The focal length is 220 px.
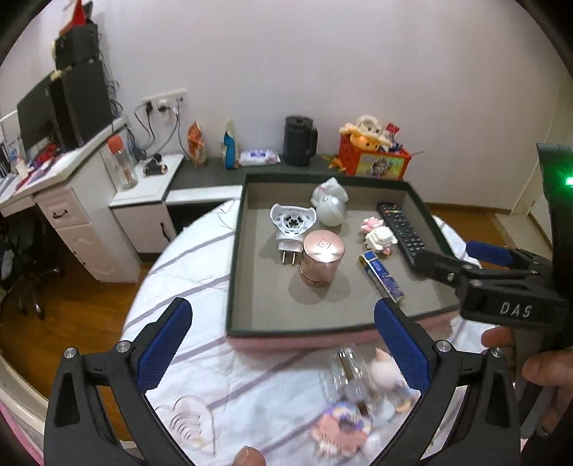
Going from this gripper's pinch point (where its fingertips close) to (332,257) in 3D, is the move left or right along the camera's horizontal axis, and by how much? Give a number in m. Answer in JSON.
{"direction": "right", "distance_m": 0.053}

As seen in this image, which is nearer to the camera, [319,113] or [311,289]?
[311,289]

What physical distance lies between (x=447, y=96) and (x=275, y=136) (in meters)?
1.109

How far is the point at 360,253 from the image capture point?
296 millimetres

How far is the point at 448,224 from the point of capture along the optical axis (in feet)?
4.689

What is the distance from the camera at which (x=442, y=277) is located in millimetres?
114

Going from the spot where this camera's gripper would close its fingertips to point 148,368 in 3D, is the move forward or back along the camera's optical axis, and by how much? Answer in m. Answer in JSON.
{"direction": "back", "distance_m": 0.071}

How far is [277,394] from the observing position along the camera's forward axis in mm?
175

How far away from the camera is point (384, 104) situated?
0.939m

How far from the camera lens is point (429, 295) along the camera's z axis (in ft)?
0.813

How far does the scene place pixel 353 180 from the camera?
0.335m

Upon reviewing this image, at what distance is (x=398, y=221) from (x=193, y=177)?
2.975 feet

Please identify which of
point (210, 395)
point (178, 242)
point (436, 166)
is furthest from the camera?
point (436, 166)

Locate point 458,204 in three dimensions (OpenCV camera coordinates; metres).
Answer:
(1.621, -0.284, 1.525)

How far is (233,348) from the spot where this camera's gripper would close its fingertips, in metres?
0.115

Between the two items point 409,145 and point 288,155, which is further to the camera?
point 409,145

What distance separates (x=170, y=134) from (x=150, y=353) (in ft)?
3.872

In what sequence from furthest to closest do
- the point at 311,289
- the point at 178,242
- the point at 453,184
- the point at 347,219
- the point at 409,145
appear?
the point at 453,184
the point at 409,145
the point at 347,219
the point at 178,242
the point at 311,289

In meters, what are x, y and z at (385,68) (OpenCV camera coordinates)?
(0.529, -0.844, 0.784)

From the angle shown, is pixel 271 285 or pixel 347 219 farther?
pixel 347 219

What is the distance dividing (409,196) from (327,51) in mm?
879

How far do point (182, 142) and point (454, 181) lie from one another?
195.1 centimetres

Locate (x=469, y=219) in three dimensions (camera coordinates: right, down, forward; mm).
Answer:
(1766, -154, 1510)

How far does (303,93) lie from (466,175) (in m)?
1.480

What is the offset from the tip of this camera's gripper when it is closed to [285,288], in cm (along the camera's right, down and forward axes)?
(0.5, 2.8, 12.5)

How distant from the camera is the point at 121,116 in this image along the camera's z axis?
0.811 m

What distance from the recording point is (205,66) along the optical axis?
0.745 m
